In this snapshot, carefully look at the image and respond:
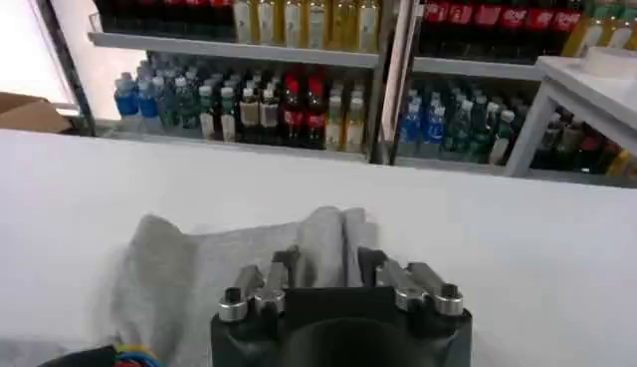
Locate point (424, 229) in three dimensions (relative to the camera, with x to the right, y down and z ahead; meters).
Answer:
(0.075, 0.030, 0.243)

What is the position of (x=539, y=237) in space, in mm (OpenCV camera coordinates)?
(165, 37, 247)

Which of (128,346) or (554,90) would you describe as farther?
(554,90)

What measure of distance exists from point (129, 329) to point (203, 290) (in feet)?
0.132

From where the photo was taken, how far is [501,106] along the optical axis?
102.4 cm

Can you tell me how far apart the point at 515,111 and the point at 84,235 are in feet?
3.770

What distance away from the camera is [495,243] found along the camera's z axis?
238 mm

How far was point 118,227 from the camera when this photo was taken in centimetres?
22.1

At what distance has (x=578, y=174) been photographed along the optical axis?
1.077 meters

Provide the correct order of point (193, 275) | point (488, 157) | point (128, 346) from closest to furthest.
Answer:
point (128, 346)
point (193, 275)
point (488, 157)

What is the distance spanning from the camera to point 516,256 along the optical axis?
0.229m

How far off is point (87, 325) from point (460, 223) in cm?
24.5

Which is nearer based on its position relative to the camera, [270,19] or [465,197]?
[465,197]

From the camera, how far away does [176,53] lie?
1.088m

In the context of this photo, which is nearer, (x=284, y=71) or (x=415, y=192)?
(x=415, y=192)

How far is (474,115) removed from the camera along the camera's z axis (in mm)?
1055

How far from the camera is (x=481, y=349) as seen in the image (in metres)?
0.175

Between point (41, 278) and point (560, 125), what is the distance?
1277 mm

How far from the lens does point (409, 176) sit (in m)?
0.295

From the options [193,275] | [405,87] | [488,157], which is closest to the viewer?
[193,275]

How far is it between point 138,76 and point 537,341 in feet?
4.038

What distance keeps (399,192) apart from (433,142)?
88.3 cm

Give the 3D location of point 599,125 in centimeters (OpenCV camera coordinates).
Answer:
(52.2, -12.1, 61.3)
